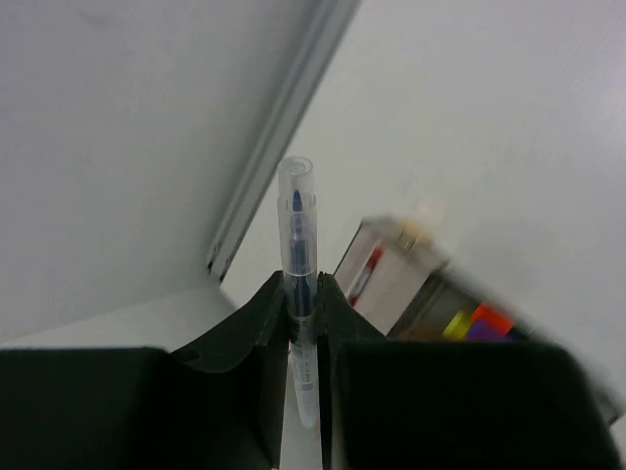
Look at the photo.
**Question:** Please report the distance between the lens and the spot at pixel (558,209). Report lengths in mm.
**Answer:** 327 mm

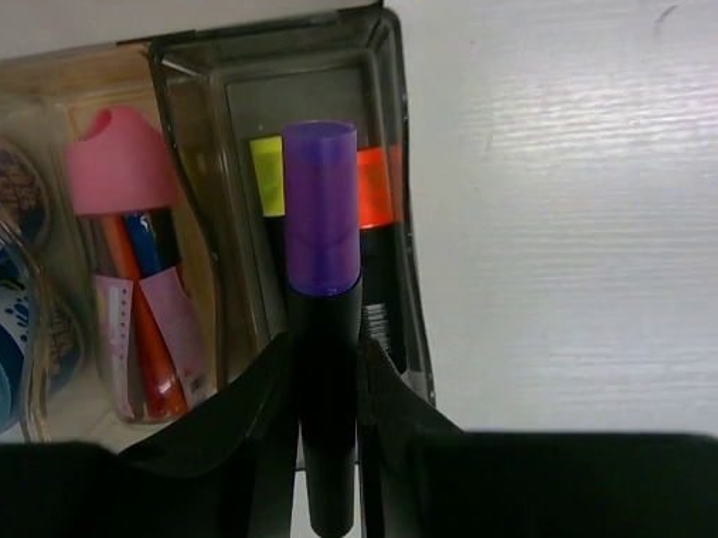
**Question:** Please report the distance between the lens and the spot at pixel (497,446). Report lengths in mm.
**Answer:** 33 mm

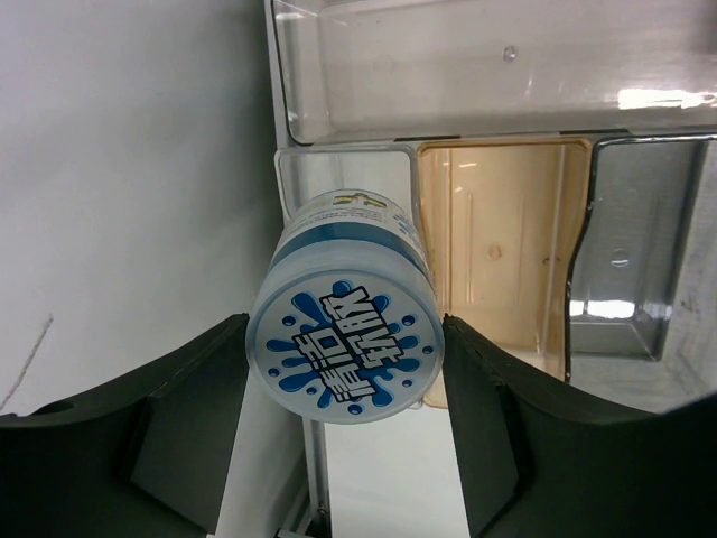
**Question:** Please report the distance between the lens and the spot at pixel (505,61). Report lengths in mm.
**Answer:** 244 mm

